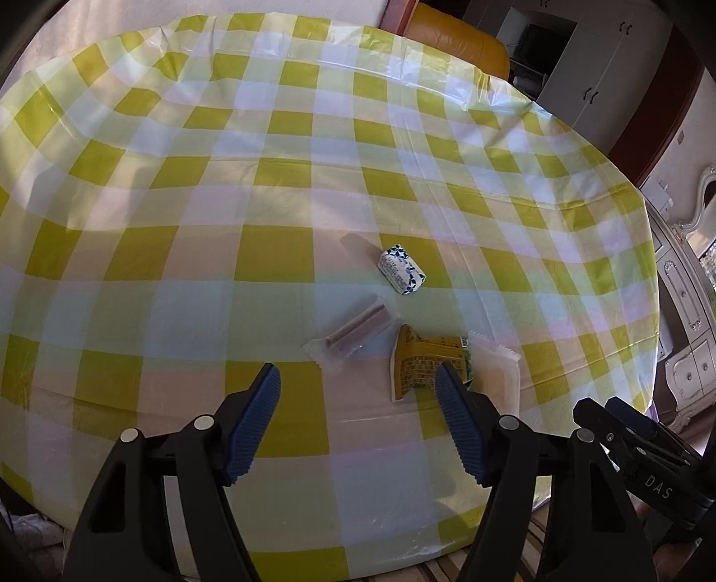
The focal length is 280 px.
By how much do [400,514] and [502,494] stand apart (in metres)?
0.110

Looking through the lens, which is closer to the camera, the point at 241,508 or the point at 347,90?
the point at 241,508

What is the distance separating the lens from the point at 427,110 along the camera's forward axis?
1.287ft

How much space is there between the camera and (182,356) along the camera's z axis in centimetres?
14.0

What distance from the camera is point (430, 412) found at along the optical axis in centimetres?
16.0

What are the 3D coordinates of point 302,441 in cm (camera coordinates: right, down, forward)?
(-3.0, 8.2, 13.3)

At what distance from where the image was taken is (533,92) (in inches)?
64.37

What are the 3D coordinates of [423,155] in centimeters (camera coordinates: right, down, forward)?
(9.1, -18.9, 34.9)

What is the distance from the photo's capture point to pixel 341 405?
15.1 centimetres

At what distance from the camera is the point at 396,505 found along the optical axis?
0.123 m

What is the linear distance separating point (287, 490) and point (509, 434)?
0.115 m

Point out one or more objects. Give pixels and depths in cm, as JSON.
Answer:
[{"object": "yellow-and-white checked plastic tablecloth", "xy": [277, 250], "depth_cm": 20.2}, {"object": "mauve wafer stick", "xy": [359, 332], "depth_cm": 17.9}]

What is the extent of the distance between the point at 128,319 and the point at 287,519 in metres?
0.158

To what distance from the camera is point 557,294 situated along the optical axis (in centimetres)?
27.1

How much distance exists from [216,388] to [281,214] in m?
0.149

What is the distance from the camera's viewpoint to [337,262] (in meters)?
0.209

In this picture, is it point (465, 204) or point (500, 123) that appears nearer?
point (465, 204)

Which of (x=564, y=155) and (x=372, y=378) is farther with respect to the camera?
(x=564, y=155)
